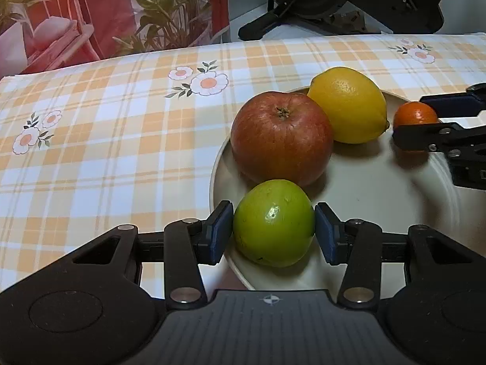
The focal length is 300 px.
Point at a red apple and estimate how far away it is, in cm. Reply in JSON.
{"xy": [282, 142], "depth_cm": 16.6}
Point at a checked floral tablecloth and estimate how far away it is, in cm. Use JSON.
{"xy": [101, 124], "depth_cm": 24.9}
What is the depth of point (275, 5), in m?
1.438
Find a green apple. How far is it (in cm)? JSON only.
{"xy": [275, 222], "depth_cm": 13.3}
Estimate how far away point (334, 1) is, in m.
1.140
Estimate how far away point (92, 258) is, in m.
0.075
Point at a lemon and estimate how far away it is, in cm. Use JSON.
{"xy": [347, 104], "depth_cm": 19.8}
